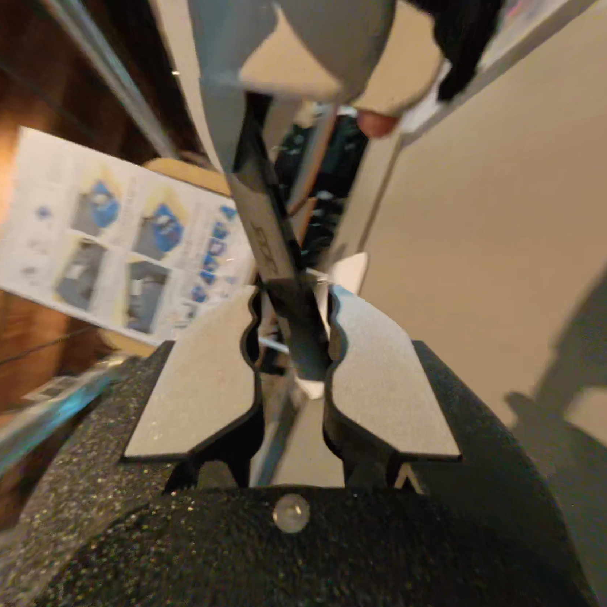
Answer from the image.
From where the picture was taken, the spot at pixel column 182, row 30 is about 0.07 m away.
The image puts the spot at pixel column 44, row 455 at a depth of 4.70 m.
The z-distance from the camera to the spot at pixel column 578, row 210 is 0.17 m.
The range from the camera to the spot at pixel column 405, row 118 is 0.40 m.
In camera coordinates, the spot at pixel column 530, row 69 has a depth of 0.24 m.
The spot at pixel column 405, row 118 and the spot at pixel column 429, row 255 sit about 0.23 m from each other.
From where the picture was taken, the spot at pixel column 362, row 176 is about 0.59 m away.
